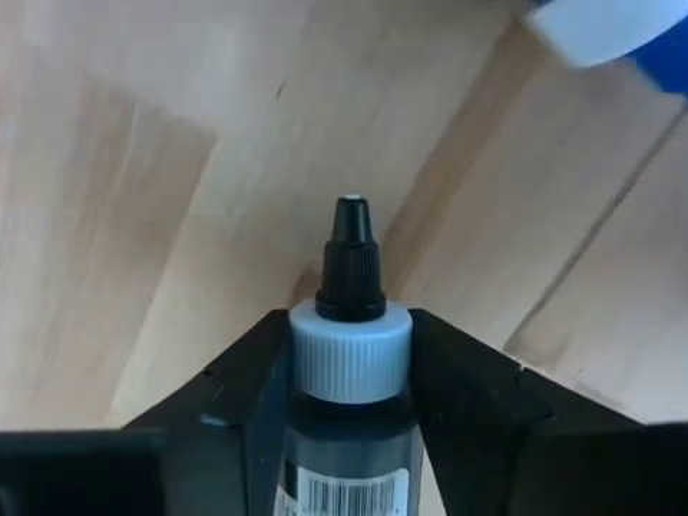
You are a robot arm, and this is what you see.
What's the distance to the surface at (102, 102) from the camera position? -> 9.5 cm
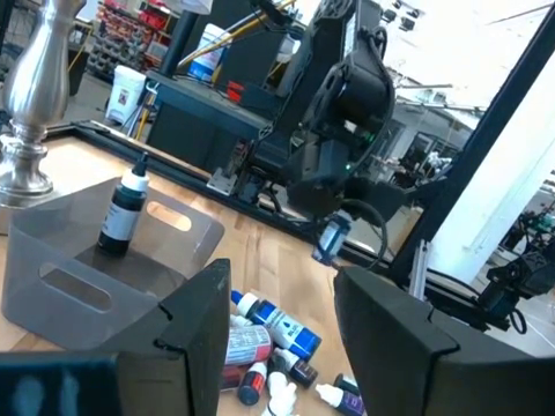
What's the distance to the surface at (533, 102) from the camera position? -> 320.5 cm
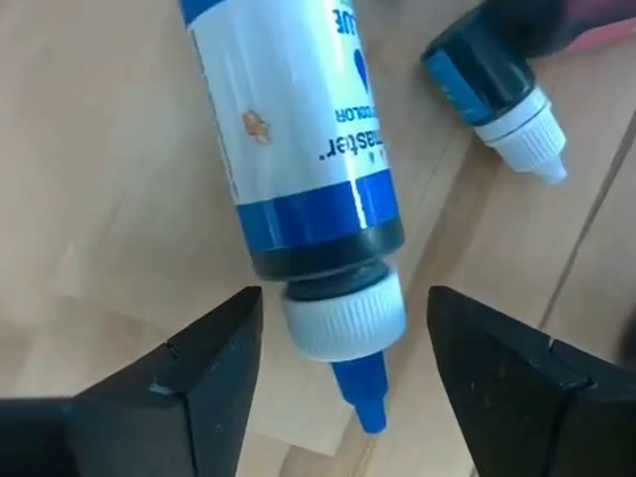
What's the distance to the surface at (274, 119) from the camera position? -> 8.1 cm
